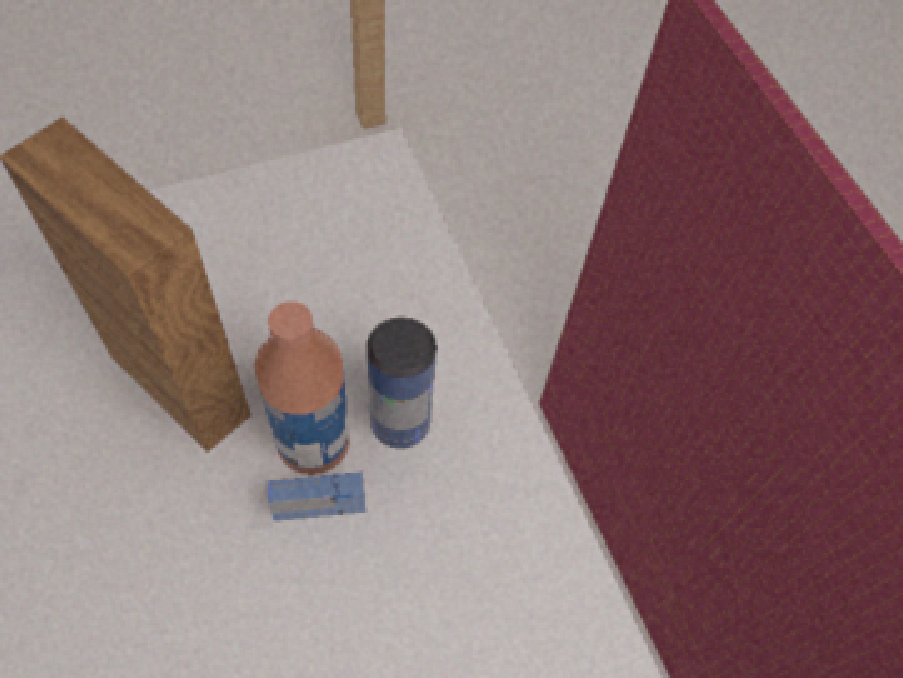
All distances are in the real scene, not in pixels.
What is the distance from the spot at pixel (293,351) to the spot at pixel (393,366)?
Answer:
0.079 metres
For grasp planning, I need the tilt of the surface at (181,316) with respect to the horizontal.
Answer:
90 deg
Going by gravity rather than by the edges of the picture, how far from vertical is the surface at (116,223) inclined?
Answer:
90 deg
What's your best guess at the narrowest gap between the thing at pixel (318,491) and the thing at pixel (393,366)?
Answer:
0.044 metres
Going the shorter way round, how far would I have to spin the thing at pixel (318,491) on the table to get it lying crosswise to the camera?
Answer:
8 deg
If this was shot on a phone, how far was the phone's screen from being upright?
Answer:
58 deg
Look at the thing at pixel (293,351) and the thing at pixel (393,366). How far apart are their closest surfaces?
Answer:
0.019 metres
